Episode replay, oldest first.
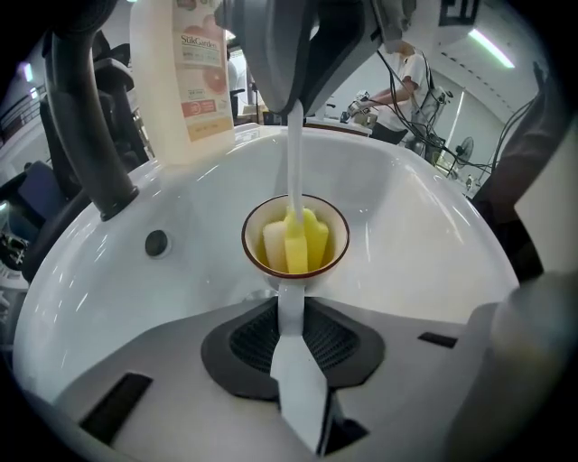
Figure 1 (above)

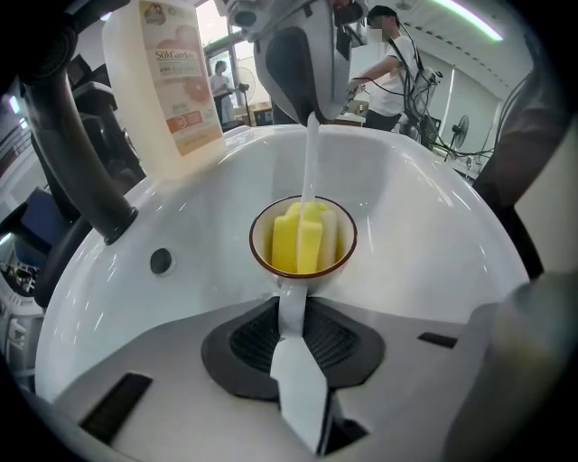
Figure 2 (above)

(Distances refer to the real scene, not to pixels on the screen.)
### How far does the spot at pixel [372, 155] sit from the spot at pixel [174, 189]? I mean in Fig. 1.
About 301mm, straight-line.

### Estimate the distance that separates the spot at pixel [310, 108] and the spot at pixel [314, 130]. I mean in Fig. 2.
The distance is about 20mm.

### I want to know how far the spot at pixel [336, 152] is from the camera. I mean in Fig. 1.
224mm or so.

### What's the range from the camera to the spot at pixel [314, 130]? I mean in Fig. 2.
Approximately 89mm.

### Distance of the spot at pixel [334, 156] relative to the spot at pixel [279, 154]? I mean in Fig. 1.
I'd say 102mm.

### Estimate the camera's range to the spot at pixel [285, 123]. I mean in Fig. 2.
2196mm, roughly.

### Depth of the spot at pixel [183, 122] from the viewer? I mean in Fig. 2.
The camera is 98mm from the spot at pixel [183, 122].

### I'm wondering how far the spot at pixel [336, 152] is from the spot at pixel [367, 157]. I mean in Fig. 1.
About 56mm.

